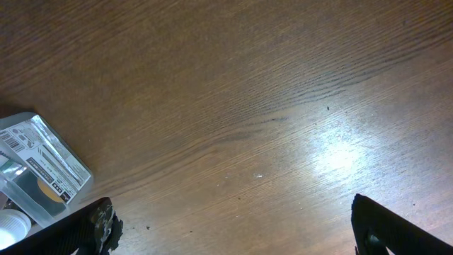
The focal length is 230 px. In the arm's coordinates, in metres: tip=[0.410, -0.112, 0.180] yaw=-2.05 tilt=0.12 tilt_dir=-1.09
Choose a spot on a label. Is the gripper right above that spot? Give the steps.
Label: pixel (29, 137)
Spot straight below the gripper: (214, 104)
Error right in the picture ≈ -0.187 m
Error up in the picture ≈ -0.023 m
Picture right, in the arm's axes = (cos(yaw), sin(yaw)) = (cos(-2.05), sin(-2.05)) = (-0.461, -0.887)
Picture up, in the arm's axes = (-sin(yaw), cos(yaw)) = (0.887, -0.461)
Move = error right × picture right + error up × picture up = -0.187 × (-0.461, -0.887) + (-0.023) × (0.887, -0.461) = (0.066, 0.176) m
New position = tip + move = (0.410, -0.112) + (0.066, 0.176) = (0.476, 0.064) m
Distance to move = √(0.066² + 0.176²) = 0.188 m
Lined up (within 0.02 m)? 0.188 ≥ 0.02, so no
